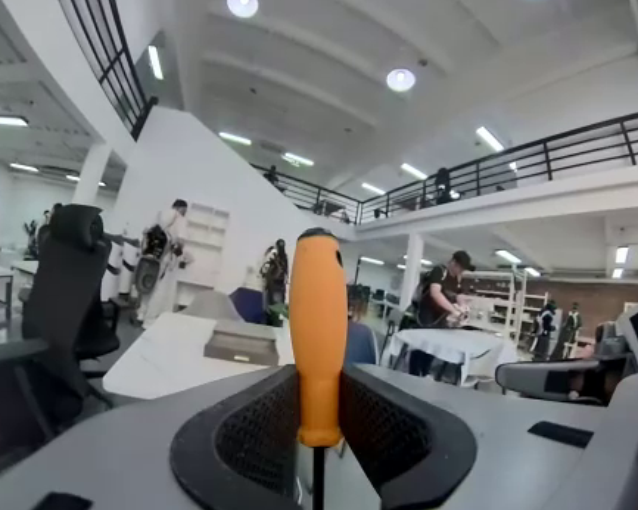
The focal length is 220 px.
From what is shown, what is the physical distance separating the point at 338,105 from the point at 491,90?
3.892 m

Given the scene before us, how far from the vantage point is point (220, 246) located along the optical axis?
355.2 cm

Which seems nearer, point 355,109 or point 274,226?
point 274,226

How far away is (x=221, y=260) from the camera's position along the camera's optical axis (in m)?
3.555

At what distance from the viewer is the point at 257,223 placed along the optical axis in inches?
153.57

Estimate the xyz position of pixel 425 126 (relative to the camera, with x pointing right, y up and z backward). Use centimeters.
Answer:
(287.5, 348.6, -523.4)

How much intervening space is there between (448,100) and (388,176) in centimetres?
358.0

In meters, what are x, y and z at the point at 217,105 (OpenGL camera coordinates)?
(-3.176, 4.743, -5.880)

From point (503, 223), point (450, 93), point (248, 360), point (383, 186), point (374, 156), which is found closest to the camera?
point (248, 360)

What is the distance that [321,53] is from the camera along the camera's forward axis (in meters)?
4.147

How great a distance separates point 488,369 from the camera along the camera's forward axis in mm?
1298

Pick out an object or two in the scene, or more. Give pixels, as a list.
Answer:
- orange-handled screwdriver [319, 322]

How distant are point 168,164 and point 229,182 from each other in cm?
113.5

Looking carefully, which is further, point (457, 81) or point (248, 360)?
point (457, 81)

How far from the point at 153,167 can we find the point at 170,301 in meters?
2.336

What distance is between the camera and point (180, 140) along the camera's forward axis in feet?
11.107

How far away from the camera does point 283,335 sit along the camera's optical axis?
1007 mm

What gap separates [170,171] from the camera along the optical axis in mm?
3291
